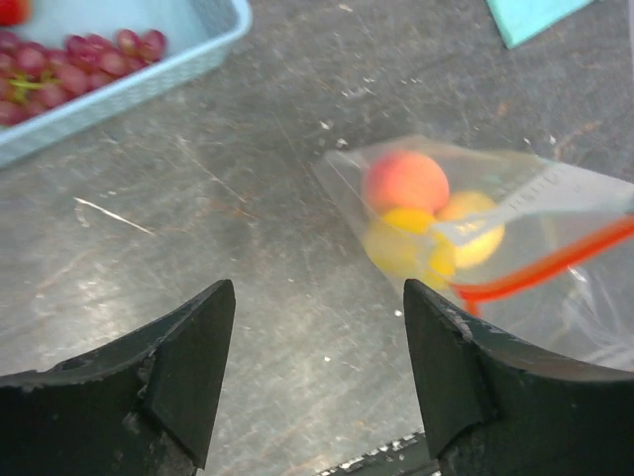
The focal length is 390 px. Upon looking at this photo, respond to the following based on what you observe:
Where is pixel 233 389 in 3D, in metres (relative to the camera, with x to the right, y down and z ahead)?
(-0.089, 0.151, 0.382)

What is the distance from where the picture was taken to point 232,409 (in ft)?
1.256

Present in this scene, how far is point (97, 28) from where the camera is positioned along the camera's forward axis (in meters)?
0.324

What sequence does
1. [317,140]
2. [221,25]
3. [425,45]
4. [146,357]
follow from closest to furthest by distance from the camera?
[146,357], [221,25], [317,140], [425,45]

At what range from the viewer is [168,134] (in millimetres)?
351

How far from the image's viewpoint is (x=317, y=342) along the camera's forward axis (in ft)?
1.354

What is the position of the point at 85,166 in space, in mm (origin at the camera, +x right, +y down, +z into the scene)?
(-204, -61, 329)

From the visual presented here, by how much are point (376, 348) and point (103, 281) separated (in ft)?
0.943

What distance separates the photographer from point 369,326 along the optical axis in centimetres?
43.4

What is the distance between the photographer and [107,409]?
6.2cm

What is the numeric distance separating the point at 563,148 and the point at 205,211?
484mm

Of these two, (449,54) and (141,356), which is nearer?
(141,356)

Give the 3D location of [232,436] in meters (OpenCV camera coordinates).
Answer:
(-0.091, 0.200, 0.384)

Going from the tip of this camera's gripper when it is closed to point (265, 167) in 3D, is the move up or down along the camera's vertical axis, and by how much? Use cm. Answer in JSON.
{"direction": "up", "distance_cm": 8.9}

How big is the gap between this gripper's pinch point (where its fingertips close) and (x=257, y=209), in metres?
0.247

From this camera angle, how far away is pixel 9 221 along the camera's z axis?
311 millimetres

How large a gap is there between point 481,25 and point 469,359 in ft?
1.674

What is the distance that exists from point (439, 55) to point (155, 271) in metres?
0.393

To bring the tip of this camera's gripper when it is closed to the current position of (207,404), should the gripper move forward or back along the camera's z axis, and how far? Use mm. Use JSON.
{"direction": "back", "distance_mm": 34}

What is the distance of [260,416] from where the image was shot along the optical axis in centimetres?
39.3

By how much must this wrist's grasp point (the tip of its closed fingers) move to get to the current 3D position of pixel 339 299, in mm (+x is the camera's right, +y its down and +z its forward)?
(20, 48, 270)

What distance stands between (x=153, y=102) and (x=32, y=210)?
0.136 metres

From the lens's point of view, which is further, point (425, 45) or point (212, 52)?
point (425, 45)

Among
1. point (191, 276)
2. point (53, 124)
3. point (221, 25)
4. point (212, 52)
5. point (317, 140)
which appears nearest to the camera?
point (53, 124)

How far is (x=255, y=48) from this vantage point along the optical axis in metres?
0.375

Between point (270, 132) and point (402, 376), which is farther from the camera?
point (402, 376)

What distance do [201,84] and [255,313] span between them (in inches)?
8.87
